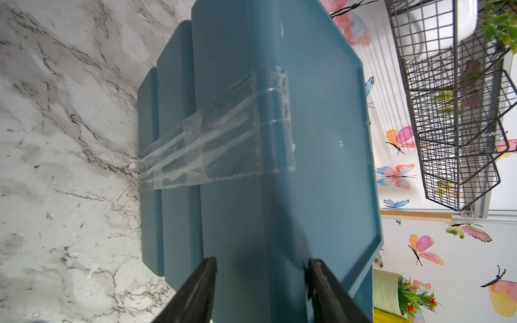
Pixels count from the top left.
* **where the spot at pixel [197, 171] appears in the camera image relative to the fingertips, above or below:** above
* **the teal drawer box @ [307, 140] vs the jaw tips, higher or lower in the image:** higher
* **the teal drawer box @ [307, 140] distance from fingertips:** 2.8 inches
